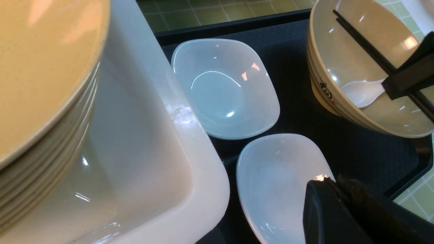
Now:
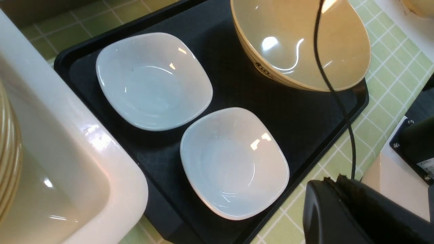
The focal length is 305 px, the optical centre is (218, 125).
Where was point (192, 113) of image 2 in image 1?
[255, 129]
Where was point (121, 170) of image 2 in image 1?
[205, 164]
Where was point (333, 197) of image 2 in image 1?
on the gripper
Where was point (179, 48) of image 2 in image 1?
[253, 62]
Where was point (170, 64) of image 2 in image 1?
[242, 74]
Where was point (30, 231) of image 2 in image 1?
[64, 210]
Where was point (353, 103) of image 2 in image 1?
[414, 163]
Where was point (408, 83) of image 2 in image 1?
out of view
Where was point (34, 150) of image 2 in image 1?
[91, 125]
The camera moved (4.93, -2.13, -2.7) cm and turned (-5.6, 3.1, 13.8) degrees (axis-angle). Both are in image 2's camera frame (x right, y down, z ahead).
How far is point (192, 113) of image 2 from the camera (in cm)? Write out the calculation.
Match in image 1: (255, 129)
Lens distortion: small
With the camera's turn undone = (255, 129) rotated by (5.6, -3.1, -13.8) degrees = (235, 92)
Disparity in x = 235 − 192 = 43 px
Pixels from centre = 235 − 218 = 17 px
Depth = (focal length × move right − pixels from centre × move ahead) / disparity = (305 × 4.93 − 17 × (-2.7)) / 43 = (1503.65 − (-45.9)) / 43 = 1549.55 / 43 = 36.0 cm
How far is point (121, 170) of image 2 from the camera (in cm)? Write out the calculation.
Match in image 1: (205, 164)
Lens distortion: small
With the camera's turn undone = (205, 164) rotated by (5.6, -3.1, -13.8) degrees = (195, 138)
Disparity in x = 195 − 121 = 74 px
Pixels from centre = 195 − 218 = -23 px
Depth = (focal length × move right − pixels from centre × move ahead) / disparity = (305 × 4.93 − (-23) × (-2.7)) / 74 = (1503.65 − 62.1) / 74 = 1441.55 / 74 = 19.5 cm
